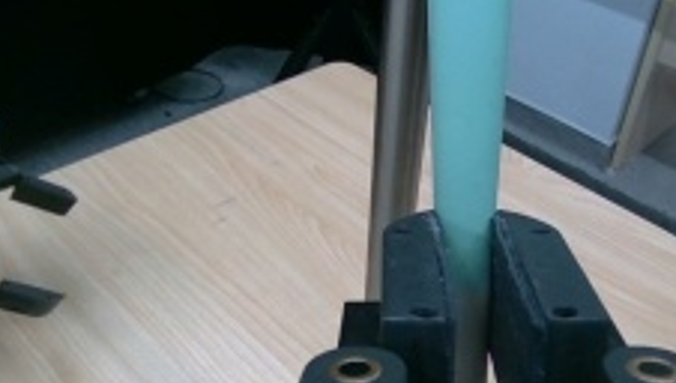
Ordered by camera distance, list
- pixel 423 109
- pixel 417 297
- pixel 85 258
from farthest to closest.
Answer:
pixel 85 258 → pixel 423 109 → pixel 417 297

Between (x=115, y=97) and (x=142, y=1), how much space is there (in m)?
0.254

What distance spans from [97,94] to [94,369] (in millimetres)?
1374

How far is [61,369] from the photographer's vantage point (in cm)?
47.3

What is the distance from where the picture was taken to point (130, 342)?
19.36 inches

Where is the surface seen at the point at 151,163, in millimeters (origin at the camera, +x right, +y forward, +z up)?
(-183, 671, 27)

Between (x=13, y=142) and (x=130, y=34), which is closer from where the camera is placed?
(x=13, y=142)

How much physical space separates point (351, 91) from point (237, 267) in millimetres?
319

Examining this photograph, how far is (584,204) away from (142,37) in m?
1.406

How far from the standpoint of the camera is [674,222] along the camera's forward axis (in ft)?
5.080

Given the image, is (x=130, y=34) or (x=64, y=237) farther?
(x=130, y=34)

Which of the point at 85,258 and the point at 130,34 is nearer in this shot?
the point at 85,258

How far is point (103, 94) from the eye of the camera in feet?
5.706

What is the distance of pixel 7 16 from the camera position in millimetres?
1488

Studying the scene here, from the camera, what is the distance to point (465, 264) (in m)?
0.100

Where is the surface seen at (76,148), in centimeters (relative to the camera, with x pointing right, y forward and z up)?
(-65.2, 172.4, 10.7)

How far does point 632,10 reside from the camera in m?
1.498

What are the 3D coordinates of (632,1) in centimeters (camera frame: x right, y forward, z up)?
(69.7, 148.9, 45.0)

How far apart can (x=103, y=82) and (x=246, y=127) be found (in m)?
1.130

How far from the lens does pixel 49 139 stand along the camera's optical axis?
1685mm

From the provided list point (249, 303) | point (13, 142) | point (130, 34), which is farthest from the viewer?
point (130, 34)

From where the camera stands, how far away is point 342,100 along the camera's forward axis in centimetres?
77.6

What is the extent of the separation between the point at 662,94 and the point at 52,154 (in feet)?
5.212
